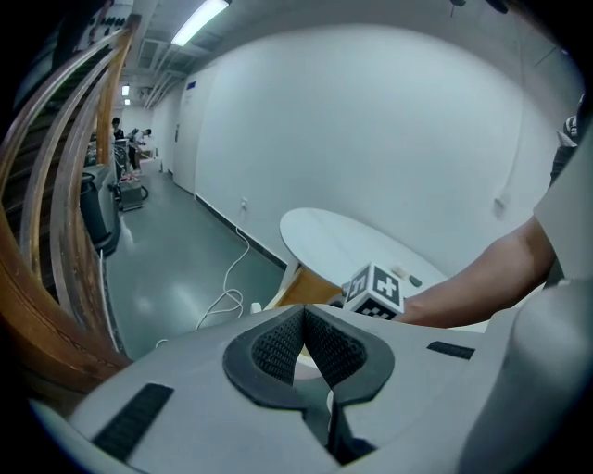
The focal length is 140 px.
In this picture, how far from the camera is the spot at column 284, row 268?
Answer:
1.30 metres.
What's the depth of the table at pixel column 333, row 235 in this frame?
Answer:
0.53 metres.
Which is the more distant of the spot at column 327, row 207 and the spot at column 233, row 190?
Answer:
The spot at column 233, row 190.
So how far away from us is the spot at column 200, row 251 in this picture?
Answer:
1.16 metres.
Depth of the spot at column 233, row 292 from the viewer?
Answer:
0.96 metres.
